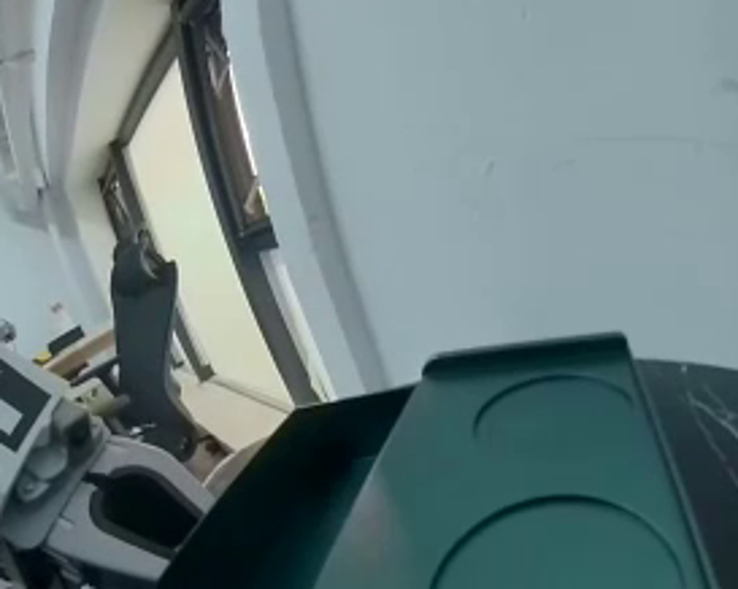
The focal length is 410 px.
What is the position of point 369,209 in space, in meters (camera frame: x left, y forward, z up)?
(0.002, 0.590, 0.114)

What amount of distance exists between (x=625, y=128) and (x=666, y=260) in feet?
0.389

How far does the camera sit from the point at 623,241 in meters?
0.321

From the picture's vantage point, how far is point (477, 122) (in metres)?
0.414

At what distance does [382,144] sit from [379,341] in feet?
0.992

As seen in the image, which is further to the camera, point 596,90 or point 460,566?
point 596,90

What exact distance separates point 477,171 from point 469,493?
361 millimetres

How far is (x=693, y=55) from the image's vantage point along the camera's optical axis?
0.236 metres

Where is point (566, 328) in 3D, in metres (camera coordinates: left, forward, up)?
(-0.201, 0.394, -0.028)

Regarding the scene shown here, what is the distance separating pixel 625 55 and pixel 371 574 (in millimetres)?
387

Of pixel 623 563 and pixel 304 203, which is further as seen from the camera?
pixel 304 203

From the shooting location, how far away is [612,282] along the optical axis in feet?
1.115

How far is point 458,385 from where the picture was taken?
0.748ft

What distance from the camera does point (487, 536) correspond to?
0.124 meters

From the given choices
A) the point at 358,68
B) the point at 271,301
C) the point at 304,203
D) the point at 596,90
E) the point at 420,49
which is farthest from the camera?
the point at 271,301

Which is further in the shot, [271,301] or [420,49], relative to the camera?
[271,301]

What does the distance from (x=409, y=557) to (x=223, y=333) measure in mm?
2297

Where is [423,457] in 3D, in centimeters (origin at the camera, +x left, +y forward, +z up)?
(-2.1, 17.8, -7.3)

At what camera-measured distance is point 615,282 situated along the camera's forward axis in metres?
0.337

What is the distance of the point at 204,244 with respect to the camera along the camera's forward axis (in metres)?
1.969

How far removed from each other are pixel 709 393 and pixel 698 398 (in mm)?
14

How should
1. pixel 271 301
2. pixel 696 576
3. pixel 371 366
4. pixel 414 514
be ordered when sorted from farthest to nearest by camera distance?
pixel 271 301 > pixel 371 366 > pixel 414 514 > pixel 696 576

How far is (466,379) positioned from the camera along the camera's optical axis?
0.230m
